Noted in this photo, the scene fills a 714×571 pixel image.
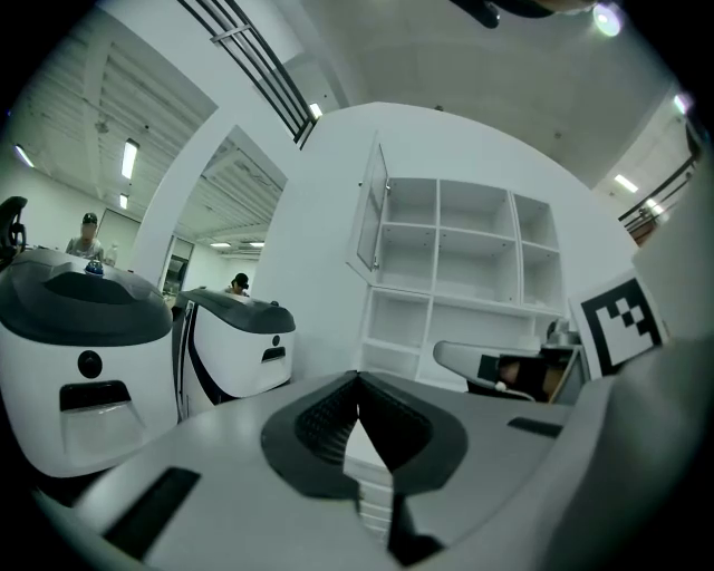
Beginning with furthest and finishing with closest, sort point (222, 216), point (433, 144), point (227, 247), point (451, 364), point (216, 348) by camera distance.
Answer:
point (227, 247) > point (222, 216) > point (433, 144) > point (216, 348) > point (451, 364)

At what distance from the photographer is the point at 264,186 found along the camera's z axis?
2.084m

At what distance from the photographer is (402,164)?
46.11 inches

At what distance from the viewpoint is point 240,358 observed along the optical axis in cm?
57.2

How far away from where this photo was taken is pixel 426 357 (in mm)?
863

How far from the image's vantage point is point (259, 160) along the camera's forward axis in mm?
1312

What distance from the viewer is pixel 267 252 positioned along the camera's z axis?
1445mm

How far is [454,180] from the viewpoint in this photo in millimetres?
746

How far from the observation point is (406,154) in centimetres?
118.0

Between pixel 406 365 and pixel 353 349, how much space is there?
33.8cm

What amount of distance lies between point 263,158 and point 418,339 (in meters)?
2.046

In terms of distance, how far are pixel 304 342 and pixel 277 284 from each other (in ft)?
1.757

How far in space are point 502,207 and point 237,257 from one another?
653.1 centimetres

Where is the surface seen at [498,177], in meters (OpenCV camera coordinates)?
(1.063, -0.819, 0.904)

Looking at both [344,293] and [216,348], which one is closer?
[216,348]

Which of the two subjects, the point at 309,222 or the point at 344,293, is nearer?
the point at 344,293

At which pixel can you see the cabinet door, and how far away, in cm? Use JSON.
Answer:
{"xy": [372, 218], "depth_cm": 65.4}

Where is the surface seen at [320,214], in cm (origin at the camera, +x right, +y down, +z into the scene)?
(-29.3, -60.2, 132.0)
